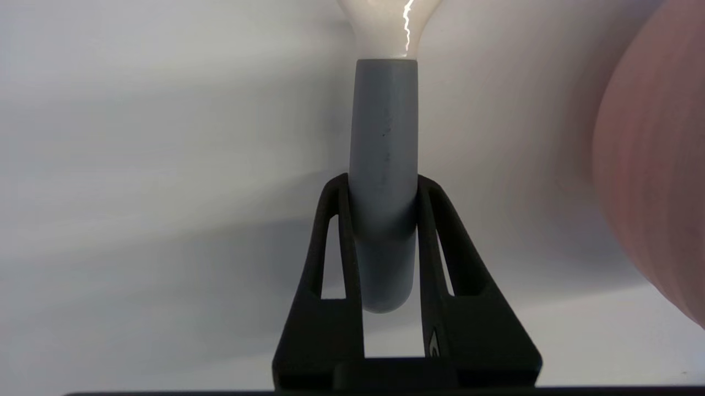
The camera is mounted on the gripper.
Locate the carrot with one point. This image doesn't seem to have a carrot in it.
